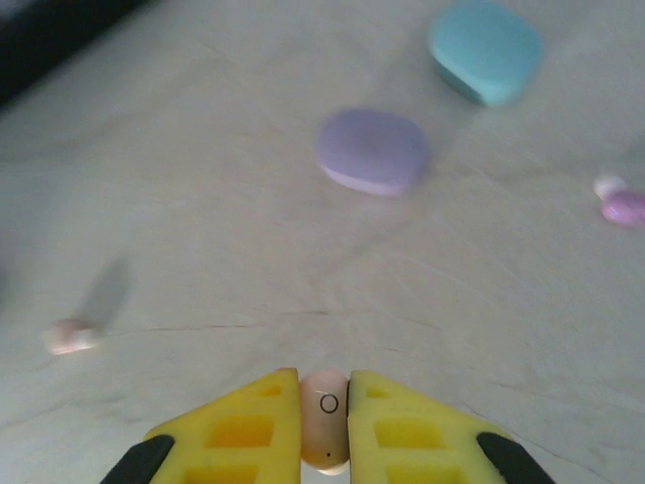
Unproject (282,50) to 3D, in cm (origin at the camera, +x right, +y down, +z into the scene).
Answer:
(-2.3, -12.8, 26.1)

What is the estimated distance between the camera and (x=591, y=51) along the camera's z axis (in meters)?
0.216

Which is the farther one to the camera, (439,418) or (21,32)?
(21,32)

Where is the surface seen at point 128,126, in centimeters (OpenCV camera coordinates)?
(-13.3, -8.2, 27.6)

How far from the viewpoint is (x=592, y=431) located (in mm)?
179

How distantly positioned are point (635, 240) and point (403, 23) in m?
0.178

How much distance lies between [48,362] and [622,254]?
0.332 metres

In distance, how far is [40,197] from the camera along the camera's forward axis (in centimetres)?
28.0

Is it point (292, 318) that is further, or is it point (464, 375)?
point (292, 318)

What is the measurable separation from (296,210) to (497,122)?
0.404 feet

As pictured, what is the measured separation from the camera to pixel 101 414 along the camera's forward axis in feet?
0.764

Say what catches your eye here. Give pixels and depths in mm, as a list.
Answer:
- teal oval case (486, 50): 204 mm
- grey table (252, 232): 237 mm
- small pale pink earbud (325, 429): 87 mm
- lilac oval case (371, 151): 203 mm
- tiny purple earbud (625, 208): 184 mm
- loose pink earbud (71, 336): 238 mm

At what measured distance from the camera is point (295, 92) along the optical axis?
9.93 inches

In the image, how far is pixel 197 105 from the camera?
26.7 cm

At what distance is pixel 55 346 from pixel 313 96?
0.220m

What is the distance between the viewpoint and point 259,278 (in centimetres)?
23.0

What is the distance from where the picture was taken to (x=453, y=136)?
0.223 metres

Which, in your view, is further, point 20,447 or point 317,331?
point 20,447
